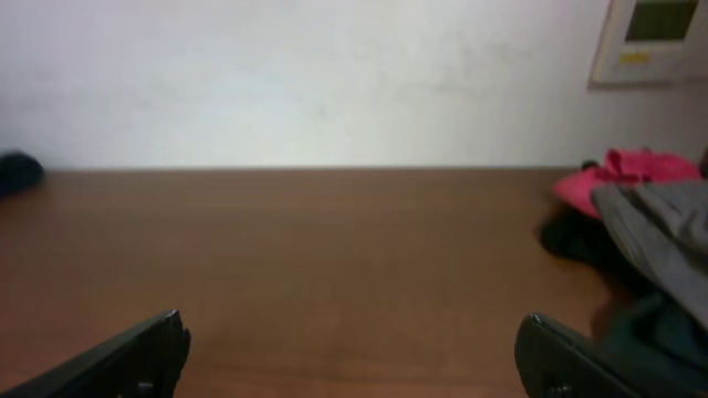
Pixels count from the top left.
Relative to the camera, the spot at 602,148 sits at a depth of 0.600 m.
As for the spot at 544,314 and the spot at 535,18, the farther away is the spot at 535,18.
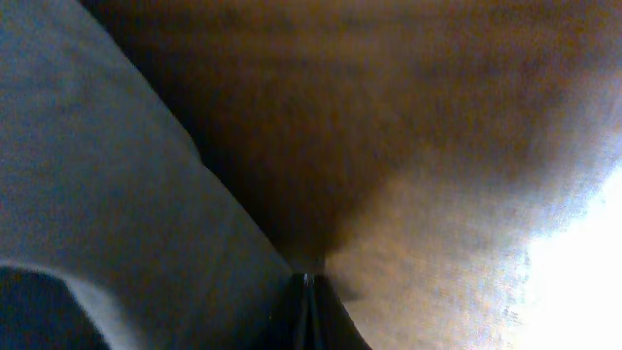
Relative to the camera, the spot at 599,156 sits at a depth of 0.047 m.
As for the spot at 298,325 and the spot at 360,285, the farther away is the spot at 360,285.
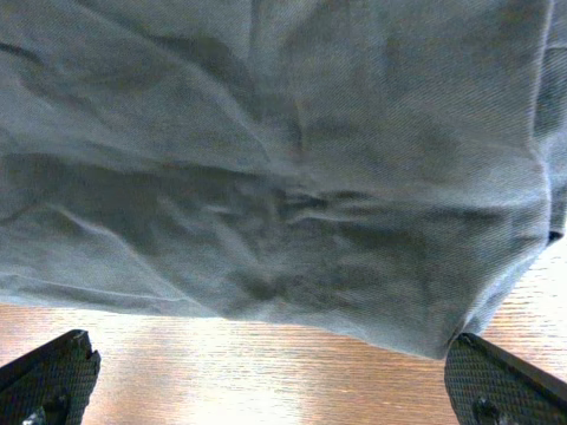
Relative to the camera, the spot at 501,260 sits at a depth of 0.131 m.
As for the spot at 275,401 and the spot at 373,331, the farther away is the spot at 275,401.
